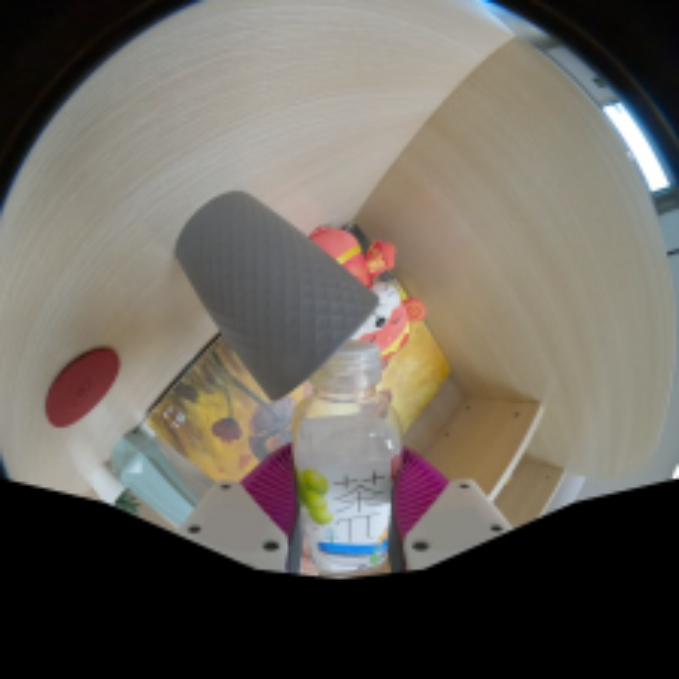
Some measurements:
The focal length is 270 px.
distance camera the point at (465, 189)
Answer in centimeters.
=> 26.2 centimeters
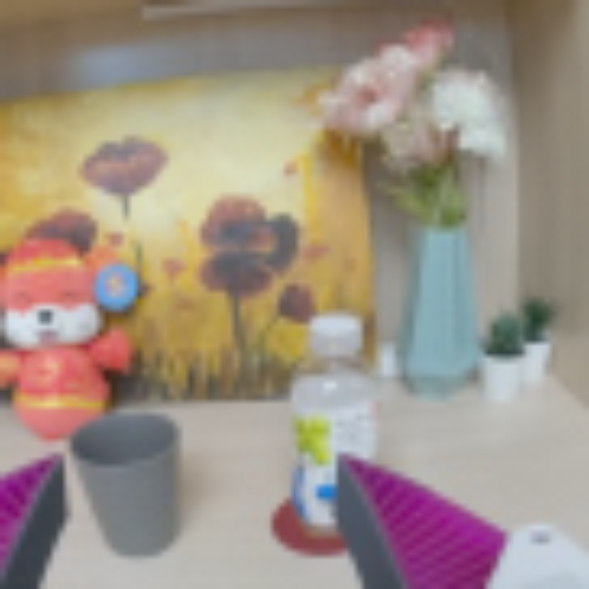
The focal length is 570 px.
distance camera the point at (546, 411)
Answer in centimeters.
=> 61.2 centimeters
